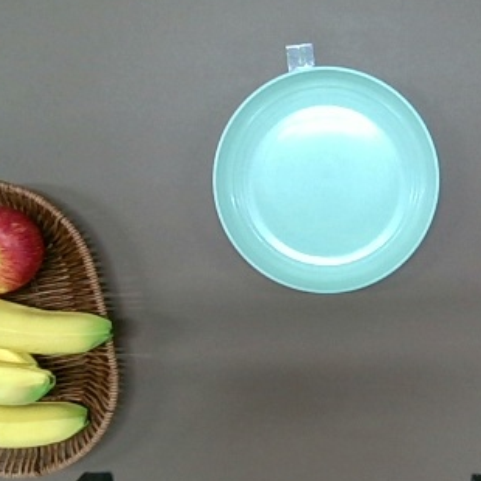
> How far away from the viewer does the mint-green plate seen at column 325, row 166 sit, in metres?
0.542 metres.
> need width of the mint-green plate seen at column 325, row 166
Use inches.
7.7 inches.
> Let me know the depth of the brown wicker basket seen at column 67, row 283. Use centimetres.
54.9 centimetres.
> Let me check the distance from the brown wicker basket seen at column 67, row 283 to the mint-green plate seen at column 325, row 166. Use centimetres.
25.8 centimetres.
